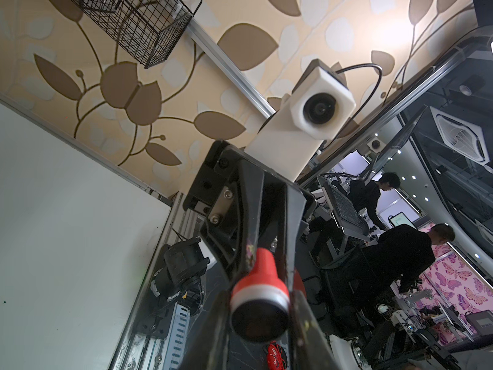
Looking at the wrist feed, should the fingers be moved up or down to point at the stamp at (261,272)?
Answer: up
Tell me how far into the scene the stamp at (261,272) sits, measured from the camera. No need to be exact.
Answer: 9 cm
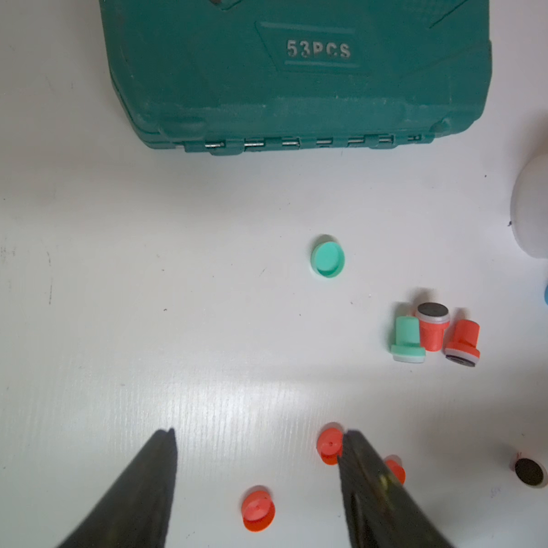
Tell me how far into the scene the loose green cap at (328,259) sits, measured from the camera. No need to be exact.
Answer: 24 cm
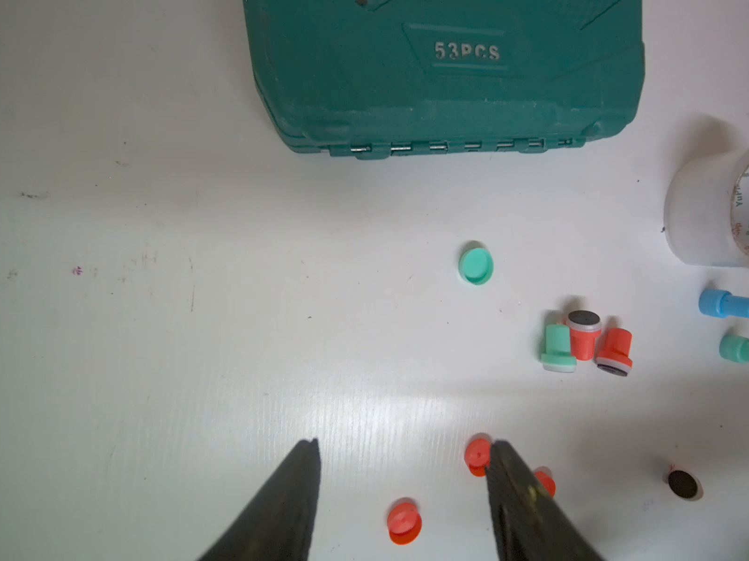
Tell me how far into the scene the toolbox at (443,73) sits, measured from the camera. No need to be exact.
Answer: 17 cm
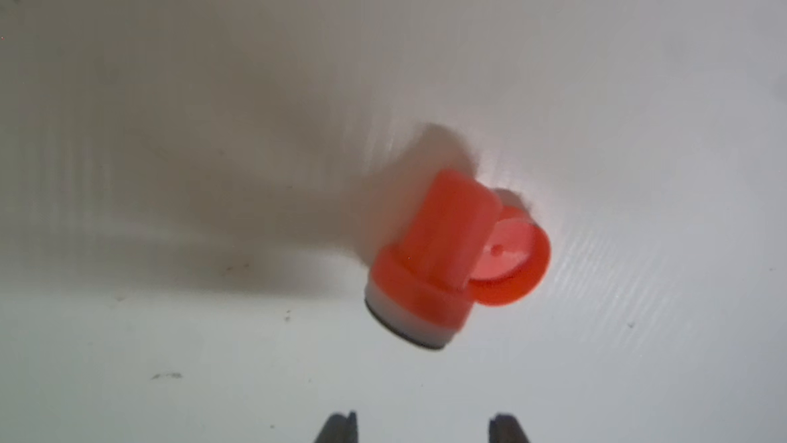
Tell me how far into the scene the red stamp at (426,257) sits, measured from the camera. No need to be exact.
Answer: 10 cm
